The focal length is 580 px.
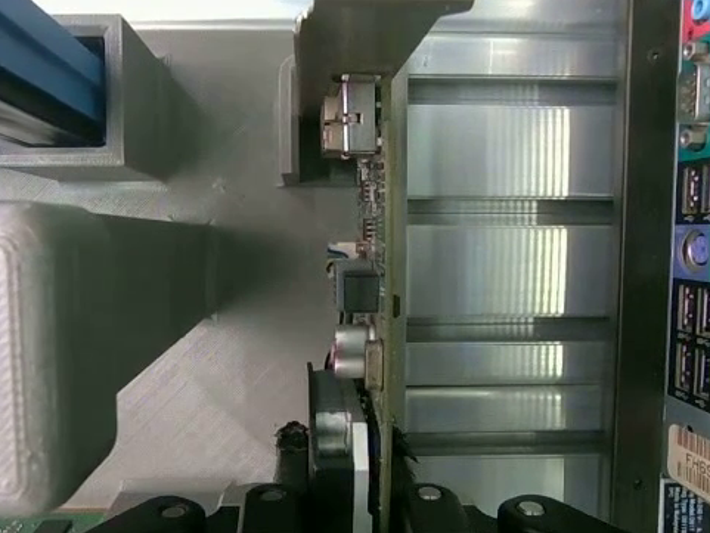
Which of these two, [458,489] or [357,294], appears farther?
[458,489]

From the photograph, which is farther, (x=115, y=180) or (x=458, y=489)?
(x=458, y=489)

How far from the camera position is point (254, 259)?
18.6 cm

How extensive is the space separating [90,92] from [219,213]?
5.7cm

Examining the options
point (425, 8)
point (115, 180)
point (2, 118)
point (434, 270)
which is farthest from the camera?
point (434, 270)

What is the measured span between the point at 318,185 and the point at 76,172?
71 millimetres

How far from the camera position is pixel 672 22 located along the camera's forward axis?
0.180 meters

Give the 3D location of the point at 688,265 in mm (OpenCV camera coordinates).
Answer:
(98, 0, 178)

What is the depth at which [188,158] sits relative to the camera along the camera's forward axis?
18.2 cm

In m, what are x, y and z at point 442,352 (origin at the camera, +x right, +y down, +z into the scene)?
(0.029, 0.029, 0.199)

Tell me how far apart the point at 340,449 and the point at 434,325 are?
87mm

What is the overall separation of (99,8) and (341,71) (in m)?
0.124

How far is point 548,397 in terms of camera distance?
0.663 feet

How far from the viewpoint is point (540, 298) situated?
0.200 meters

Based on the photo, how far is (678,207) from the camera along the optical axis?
182mm

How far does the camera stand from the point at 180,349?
0.186 m

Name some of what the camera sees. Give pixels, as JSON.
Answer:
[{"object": "gpu", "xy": [372, 253]}]

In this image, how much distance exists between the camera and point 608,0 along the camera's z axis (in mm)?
196
